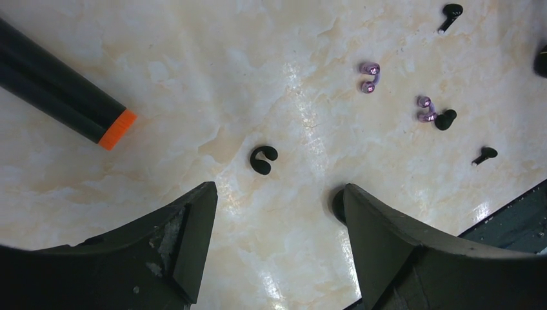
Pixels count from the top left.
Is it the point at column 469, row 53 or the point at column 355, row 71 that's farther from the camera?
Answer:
The point at column 469, row 53.
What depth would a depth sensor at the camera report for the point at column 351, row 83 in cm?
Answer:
27.9cm.
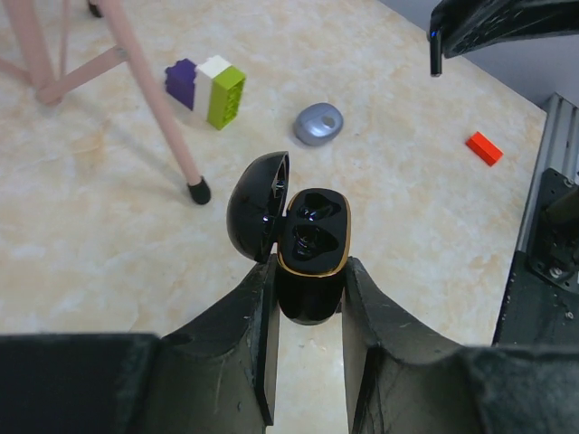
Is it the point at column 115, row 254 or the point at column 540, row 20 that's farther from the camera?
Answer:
The point at column 115, row 254.
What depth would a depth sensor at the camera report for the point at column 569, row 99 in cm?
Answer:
68.5cm.
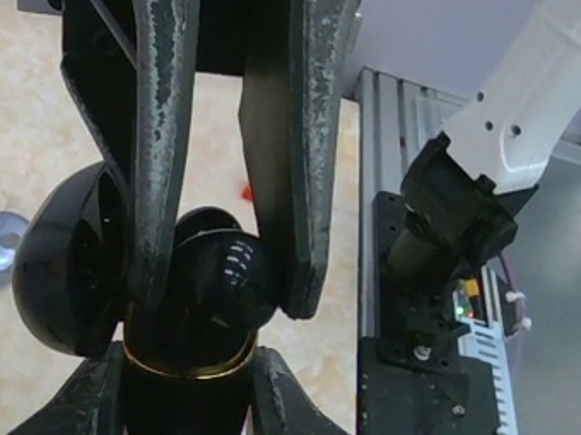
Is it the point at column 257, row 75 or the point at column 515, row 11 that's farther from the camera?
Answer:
The point at column 515, row 11.
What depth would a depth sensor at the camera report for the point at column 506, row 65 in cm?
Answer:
52.2cm.
